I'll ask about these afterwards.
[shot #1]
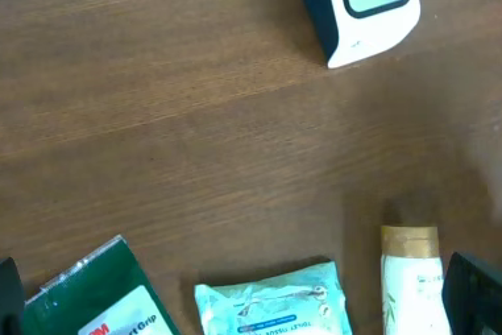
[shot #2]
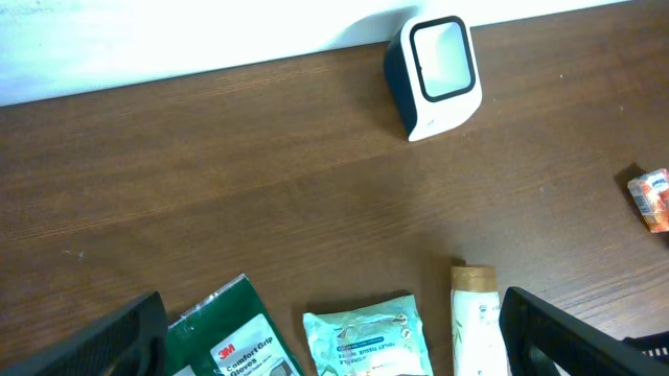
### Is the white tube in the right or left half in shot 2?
right

